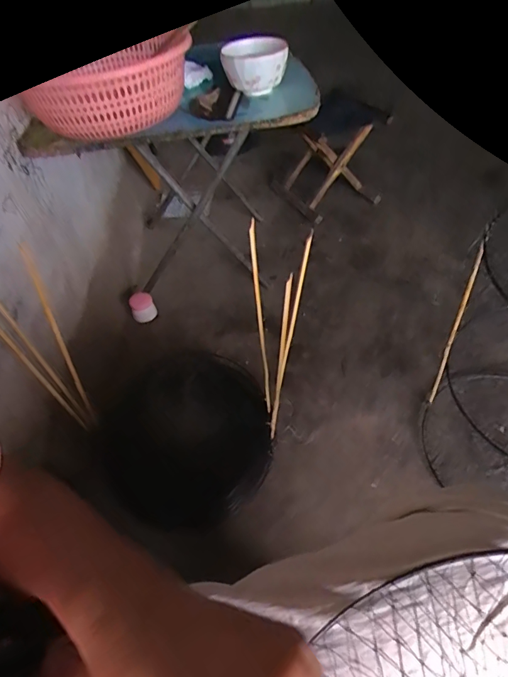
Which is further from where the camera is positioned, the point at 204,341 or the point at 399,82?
the point at 399,82

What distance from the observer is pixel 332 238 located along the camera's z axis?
1.330 meters

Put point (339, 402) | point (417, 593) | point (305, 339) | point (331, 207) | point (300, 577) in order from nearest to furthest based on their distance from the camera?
1. point (417, 593)
2. point (300, 577)
3. point (339, 402)
4. point (305, 339)
5. point (331, 207)

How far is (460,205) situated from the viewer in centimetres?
137.7

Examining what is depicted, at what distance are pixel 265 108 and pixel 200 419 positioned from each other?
626 millimetres

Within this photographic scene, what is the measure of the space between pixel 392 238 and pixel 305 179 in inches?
16.66

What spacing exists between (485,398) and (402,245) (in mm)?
528

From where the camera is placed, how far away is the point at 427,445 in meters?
0.820

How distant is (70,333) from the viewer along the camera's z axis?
91.0 cm

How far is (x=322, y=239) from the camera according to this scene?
1.336 meters

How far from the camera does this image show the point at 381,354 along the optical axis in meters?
0.991

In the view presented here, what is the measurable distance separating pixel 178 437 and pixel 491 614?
0.606 metres

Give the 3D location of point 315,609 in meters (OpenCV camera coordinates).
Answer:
(0.046, 0.202, 0.317)

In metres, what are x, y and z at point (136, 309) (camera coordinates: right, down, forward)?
(-0.303, -0.075, 1.094)

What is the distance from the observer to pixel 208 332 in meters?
1.115

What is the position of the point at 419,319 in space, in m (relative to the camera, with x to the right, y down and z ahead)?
(0.406, -0.047, 1.045)

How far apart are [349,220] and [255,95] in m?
0.688

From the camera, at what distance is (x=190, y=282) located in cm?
114.5

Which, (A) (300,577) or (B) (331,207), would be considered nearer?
(A) (300,577)

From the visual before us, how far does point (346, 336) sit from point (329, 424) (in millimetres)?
249

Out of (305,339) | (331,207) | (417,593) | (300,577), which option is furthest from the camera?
(331,207)

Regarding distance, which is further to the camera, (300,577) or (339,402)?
(339,402)

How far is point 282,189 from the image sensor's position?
4.884 ft
